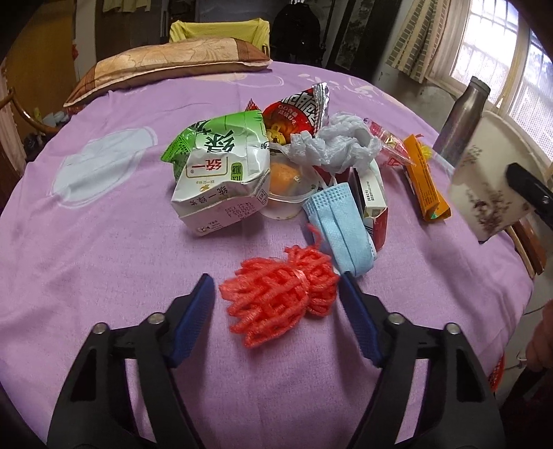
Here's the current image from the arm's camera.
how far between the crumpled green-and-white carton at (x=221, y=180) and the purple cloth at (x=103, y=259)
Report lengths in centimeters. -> 11
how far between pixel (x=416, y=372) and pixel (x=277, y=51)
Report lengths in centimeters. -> 273
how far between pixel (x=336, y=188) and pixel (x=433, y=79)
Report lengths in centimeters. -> 154
